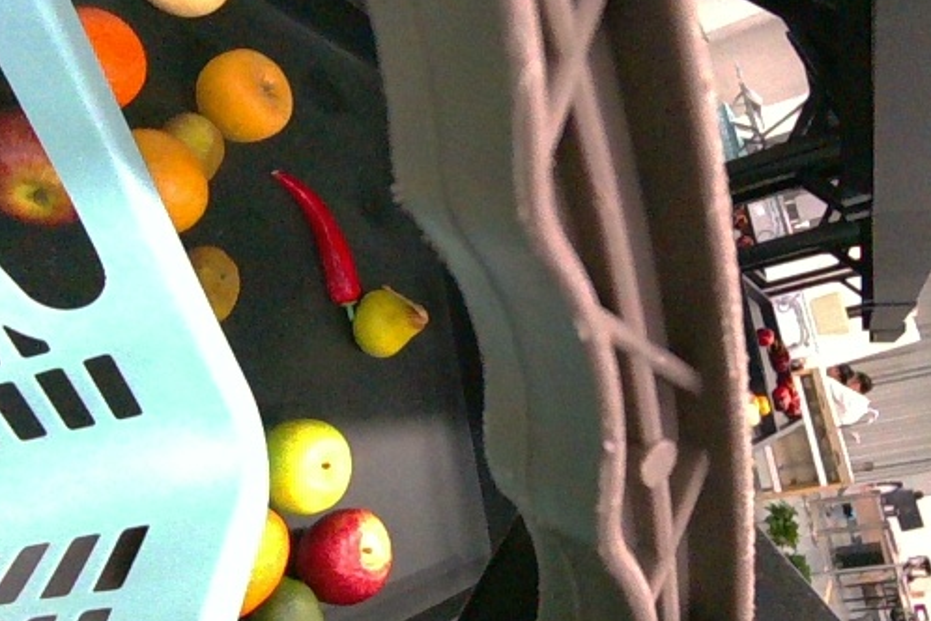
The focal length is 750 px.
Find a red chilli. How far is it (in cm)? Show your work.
Pixel: (344, 288)
Opposite edges: (295, 177), (353, 301)
Apparent size = sqrt((353 - 295)^2 + (301 - 177)^2) = 137 px
Actual size: about 13.4 cm
Depth = focal length * actual size / apparent size = 750 * 13.4 / 137 = 73.4 cm
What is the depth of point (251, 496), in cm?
23.5
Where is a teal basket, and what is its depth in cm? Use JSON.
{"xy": [111, 459], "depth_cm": 24.1}
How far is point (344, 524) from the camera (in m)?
0.63
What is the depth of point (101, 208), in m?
0.20
